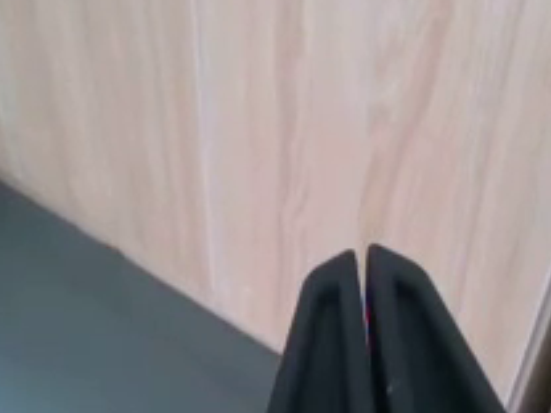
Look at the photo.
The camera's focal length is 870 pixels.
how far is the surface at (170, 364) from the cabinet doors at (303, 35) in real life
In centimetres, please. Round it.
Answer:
51
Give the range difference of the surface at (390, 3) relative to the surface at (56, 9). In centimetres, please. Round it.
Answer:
-28
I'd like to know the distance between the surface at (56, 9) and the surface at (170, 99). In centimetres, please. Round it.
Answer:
17
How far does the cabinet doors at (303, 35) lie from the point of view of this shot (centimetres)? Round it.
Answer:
82
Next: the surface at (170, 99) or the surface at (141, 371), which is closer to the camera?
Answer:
surface at (170, 99)
